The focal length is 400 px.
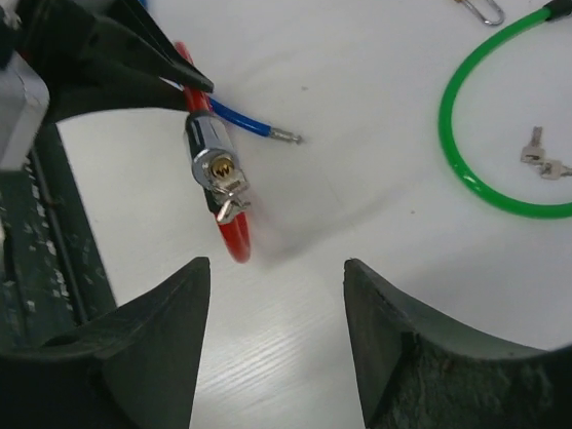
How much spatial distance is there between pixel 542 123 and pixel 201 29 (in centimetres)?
37.7

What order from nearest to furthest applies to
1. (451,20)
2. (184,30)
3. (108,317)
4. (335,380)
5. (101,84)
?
(108,317)
(101,84)
(335,380)
(451,20)
(184,30)

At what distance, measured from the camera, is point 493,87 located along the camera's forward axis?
0.405m

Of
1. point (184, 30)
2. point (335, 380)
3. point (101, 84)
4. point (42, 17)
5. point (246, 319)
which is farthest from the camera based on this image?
point (184, 30)

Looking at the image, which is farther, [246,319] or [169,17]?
[169,17]

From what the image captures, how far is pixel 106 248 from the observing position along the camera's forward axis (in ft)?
1.327

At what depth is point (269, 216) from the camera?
1.290 ft

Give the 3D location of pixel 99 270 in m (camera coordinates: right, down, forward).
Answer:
(-0.194, 0.058, 0.412)

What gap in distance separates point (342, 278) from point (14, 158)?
28.0cm

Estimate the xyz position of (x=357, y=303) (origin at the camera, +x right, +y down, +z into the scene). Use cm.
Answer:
(2.2, 2.8, 12.5)

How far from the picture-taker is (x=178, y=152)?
1.395 ft

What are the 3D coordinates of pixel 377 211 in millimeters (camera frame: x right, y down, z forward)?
(86, -2, 382)

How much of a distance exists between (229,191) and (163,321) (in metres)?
0.116

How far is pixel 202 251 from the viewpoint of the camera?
0.391 m

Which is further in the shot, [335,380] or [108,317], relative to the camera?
[335,380]

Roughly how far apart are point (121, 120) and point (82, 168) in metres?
0.068

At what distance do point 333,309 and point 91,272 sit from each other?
9.91 inches

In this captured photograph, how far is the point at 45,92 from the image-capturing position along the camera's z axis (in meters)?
0.143

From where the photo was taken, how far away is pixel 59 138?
0.459m

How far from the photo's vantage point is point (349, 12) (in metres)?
0.450

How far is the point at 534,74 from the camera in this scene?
15.90 inches

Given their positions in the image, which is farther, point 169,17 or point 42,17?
point 169,17

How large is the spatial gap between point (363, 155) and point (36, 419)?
37.7 centimetres
